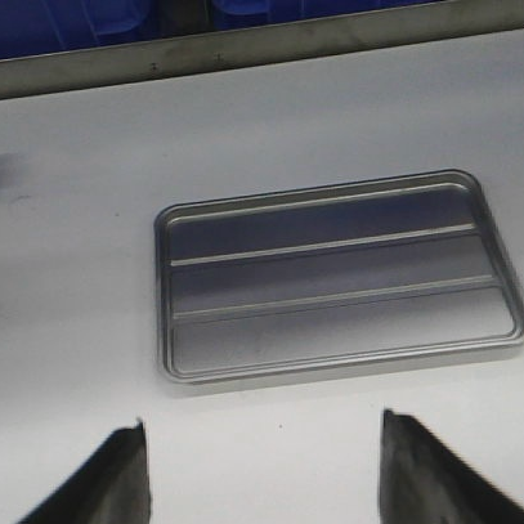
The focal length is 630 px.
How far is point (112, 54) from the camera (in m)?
0.533
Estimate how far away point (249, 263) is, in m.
0.436
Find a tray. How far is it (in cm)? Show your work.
Position in the image: (388, 269)
Edge pixels: (159, 295), (507, 255)
Size in pixels = √((507 - 159)² + (295 - 255)²) = 350 px
Physical size ≈ 23.2 cm
Distance from the camera = focal length × physical size / size in pixels = 630 × 23.2 / 350 = 41.8 cm
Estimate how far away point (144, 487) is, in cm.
11.1
